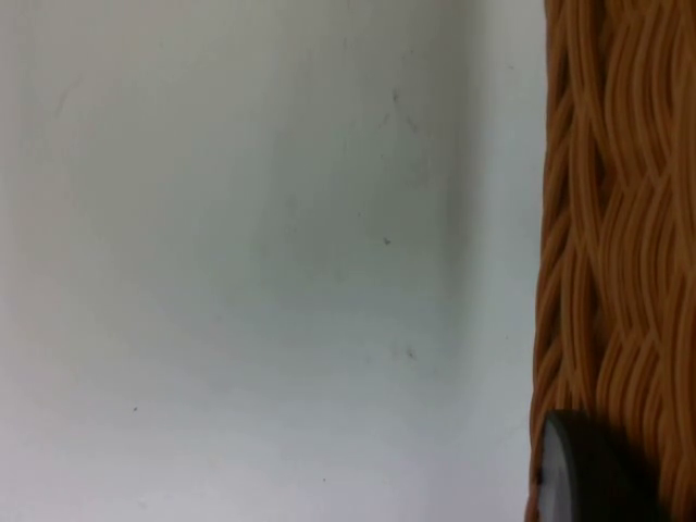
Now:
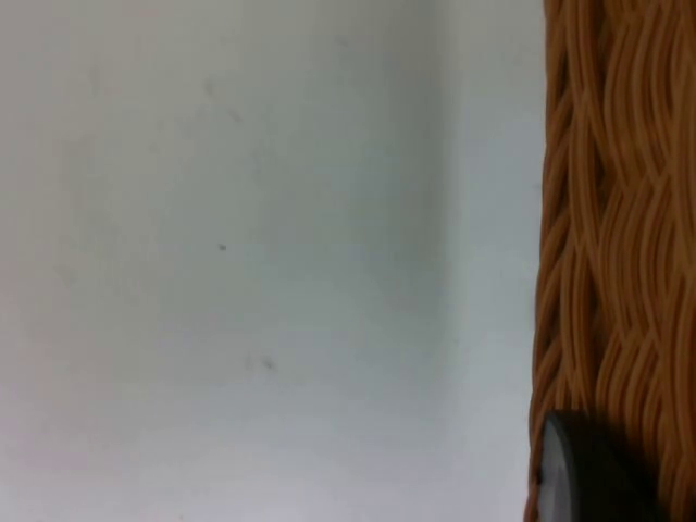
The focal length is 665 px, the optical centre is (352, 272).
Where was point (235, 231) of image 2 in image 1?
[401, 230]
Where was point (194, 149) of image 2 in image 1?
[378, 152]
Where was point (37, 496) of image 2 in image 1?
[214, 443]
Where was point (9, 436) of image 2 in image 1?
[199, 386]
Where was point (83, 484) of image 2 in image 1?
[251, 438]
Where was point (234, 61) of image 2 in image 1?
[421, 76]
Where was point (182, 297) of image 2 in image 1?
[350, 283]
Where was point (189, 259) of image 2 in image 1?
[361, 250]
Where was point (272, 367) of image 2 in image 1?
[414, 357]
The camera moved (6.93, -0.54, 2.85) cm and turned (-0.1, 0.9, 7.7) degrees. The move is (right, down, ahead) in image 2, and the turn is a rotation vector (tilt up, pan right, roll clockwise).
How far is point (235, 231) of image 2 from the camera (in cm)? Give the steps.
Match in image 1: (401, 230)
Lens distortion: small
Without the rotation = (401, 230) rotated by (0.1, -0.9, -7.7) degrees = (384, 223)
Shift in x = 384 - 235 = 149 px
Pixels from centre = 384 - 352 = 32 px
Depth = (focal length * move right - pixels from centre * move ahead) / shift = (665 * 6.93 - 32 * 2.85) / 149 = (4608.45 - 91.2) / 149 = 4517.25 / 149 = 30.3 cm
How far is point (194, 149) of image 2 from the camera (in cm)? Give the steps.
Match in image 1: (378, 152)
Lens distortion: small
Without the rotation = (378, 152) rotated by (0.1, -0.9, -7.7) degrees = (351, 149)
Shift in x = 351 - 194 = 157 px
Pixels from centre = 351 - 352 = -1 px
Depth = (focal length * move right - pixels from centre * move ahead) / shift = (665 * 6.93 - (-1) * 2.85) / 157 = (4608.45 - (-2.85)) / 157 = 4611.3 / 157 = 29.4 cm
